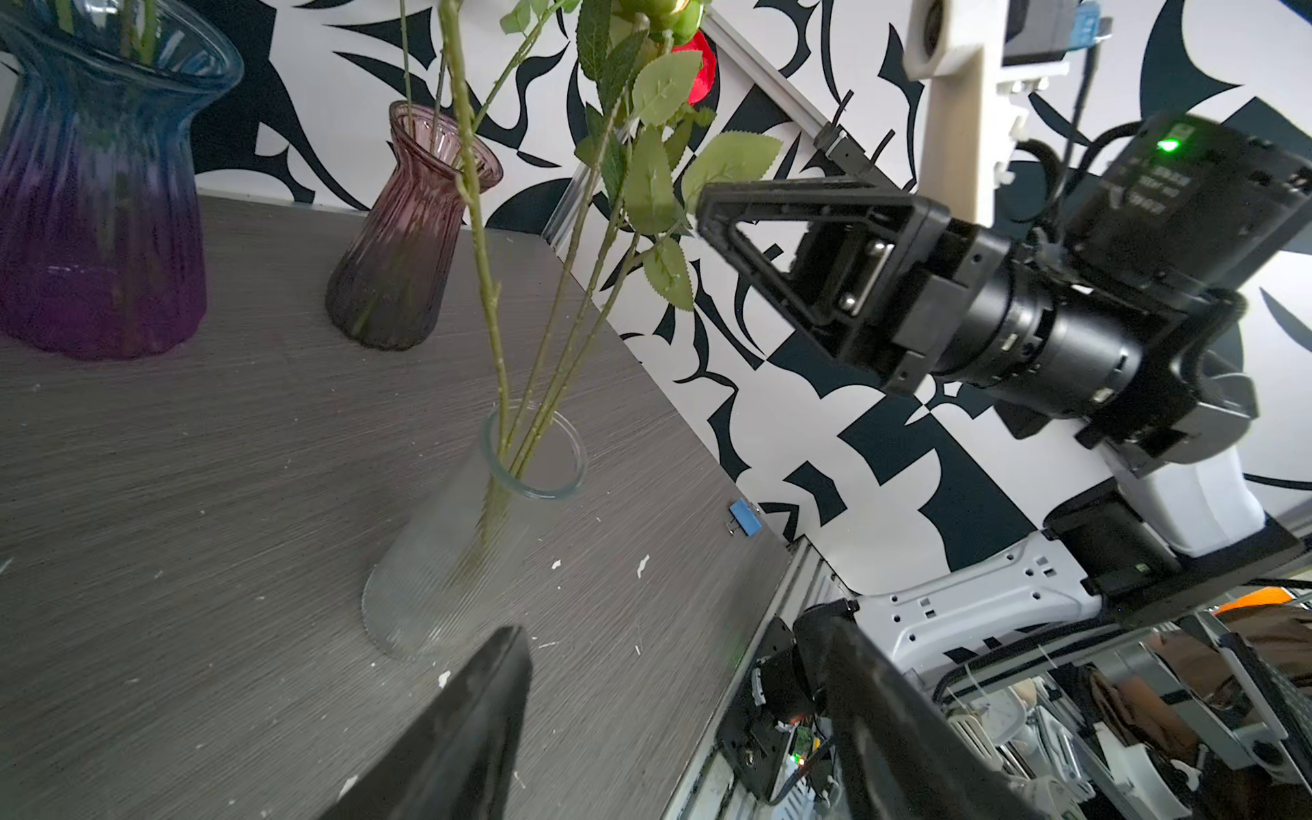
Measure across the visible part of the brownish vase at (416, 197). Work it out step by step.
Real span ≈ 23.0 cm
Endpoints: (367, 347), (444, 115)
Apparent span = √((444 − 367)² + (347 − 115)²) = 244 px
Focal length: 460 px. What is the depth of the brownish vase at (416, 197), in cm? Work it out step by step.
Distance = focal length × real span / apparent span = 460 × 23.0 / 244 = 43.4 cm
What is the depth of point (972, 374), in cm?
23.1
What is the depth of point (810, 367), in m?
0.754
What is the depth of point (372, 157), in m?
0.600
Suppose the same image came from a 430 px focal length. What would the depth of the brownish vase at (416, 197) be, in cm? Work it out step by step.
Distance = focal length × real span / apparent span = 430 × 23.0 / 244 = 40.5 cm
